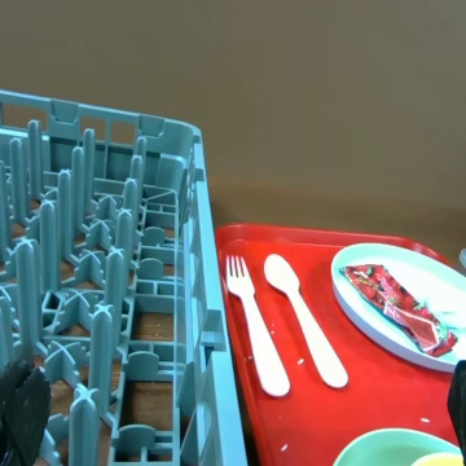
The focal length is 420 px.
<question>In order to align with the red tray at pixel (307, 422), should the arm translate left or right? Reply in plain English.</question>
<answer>Compared with the jaws, the red tray at pixel (307, 422) is off to the right.</answer>
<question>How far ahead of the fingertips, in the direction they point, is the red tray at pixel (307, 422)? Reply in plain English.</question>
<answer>The along-axis distance from the fingertips to the red tray at pixel (307, 422) works out to 13.0 centimeters.</answer>
